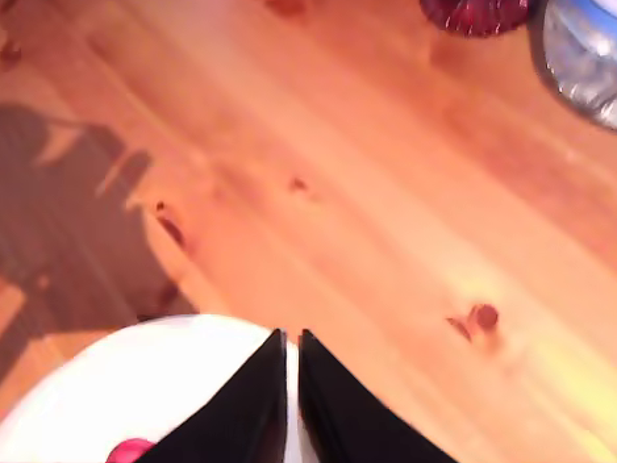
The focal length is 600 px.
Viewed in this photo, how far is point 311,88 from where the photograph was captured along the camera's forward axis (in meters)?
0.46

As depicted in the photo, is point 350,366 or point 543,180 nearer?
point 350,366

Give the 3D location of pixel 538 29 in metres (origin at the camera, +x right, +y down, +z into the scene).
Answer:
(0.179, -0.158, 0.474)

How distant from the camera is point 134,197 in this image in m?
0.42

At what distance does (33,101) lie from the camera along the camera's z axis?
0.48 metres

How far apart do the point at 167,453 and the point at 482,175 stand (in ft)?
1.17

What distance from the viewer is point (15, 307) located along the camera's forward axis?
1.244 feet

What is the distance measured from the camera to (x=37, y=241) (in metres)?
0.41

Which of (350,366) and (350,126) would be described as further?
(350,126)

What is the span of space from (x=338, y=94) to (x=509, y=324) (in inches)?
8.35

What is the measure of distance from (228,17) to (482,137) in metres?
0.24

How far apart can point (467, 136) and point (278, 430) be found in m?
0.35

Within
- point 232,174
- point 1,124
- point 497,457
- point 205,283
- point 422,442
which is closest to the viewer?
point 422,442

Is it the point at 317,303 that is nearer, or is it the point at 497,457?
the point at 497,457

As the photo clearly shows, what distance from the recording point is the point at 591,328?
34.4 cm

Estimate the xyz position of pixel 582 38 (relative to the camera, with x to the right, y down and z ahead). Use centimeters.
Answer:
(17.2, -12.2, 38.4)

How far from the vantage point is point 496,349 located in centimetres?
34.1

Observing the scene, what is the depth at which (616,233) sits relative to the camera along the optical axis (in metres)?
0.37

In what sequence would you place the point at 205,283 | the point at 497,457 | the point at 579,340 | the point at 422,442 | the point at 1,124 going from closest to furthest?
the point at 422,442, the point at 497,457, the point at 579,340, the point at 205,283, the point at 1,124

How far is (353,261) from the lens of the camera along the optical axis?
14.87 inches

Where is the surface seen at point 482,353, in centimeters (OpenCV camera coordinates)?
(9.6, 6.8, 34.1)

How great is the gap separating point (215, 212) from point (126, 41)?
0.21 meters

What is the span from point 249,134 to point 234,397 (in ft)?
1.18
